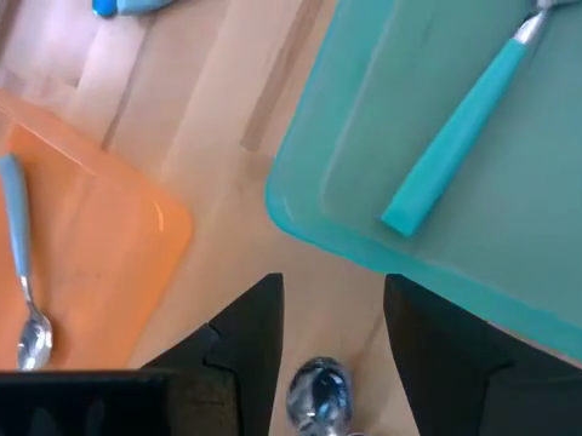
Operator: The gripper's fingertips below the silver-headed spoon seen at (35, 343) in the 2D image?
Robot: no
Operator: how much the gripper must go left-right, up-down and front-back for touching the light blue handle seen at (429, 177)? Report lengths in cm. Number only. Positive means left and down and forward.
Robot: -6, -1, 10
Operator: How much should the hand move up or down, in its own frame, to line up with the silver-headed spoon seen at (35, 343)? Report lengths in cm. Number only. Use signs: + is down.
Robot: 12
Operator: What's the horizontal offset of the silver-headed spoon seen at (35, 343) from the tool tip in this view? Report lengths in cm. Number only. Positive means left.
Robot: 19
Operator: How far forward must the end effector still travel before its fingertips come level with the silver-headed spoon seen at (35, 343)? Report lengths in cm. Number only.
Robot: 13
